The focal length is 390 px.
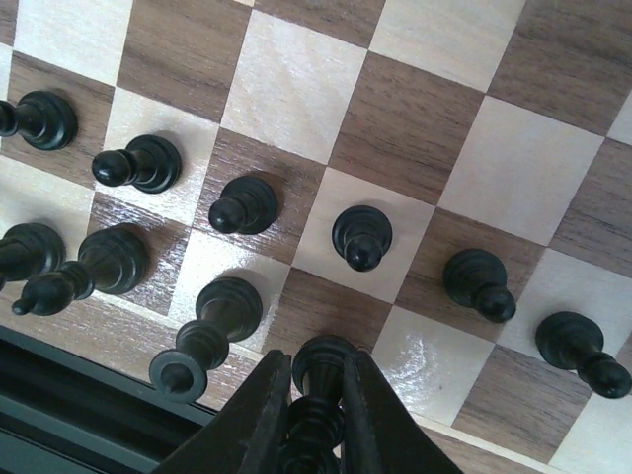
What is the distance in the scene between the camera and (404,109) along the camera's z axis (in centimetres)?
9.7

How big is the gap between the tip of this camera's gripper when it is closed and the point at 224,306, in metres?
0.030

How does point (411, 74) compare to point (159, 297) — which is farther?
point (159, 297)

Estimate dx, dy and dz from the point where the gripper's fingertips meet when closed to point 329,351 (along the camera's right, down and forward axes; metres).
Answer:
(0.002, -0.003, 0.009)

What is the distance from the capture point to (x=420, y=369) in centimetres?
11.2

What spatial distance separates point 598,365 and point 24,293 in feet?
0.420

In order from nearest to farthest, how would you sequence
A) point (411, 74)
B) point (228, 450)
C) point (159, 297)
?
point (228, 450) → point (411, 74) → point (159, 297)

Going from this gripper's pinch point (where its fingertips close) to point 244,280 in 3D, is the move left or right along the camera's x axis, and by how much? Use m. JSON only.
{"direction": "left", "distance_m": 0.022}

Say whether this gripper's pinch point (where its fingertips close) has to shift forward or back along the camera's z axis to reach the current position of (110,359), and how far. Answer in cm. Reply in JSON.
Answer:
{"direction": "forward", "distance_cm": 2.9}

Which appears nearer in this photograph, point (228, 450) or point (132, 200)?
point (228, 450)

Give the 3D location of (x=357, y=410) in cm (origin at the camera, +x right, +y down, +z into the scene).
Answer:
(0.7, 3.0, 6.6)

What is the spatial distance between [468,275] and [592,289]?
3.6 cm

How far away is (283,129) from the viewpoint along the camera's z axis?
0.101 meters

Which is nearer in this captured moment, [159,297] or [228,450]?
[228,450]

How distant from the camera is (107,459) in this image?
16.6 cm

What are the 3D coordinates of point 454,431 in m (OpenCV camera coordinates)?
(0.041, 0.058, 0.115)

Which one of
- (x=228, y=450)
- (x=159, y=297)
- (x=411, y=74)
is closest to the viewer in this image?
(x=228, y=450)

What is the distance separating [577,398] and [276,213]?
0.099 m

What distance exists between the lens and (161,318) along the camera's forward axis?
0.388ft

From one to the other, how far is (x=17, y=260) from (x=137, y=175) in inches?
1.78

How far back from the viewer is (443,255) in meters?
0.104

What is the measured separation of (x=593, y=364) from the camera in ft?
0.284

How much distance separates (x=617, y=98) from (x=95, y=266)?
136 mm

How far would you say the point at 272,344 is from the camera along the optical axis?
0.380 feet

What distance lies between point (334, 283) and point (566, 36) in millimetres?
82

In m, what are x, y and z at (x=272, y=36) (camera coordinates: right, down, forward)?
(-0.011, -0.050, 0.096)

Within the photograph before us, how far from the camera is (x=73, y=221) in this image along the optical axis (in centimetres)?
11.4
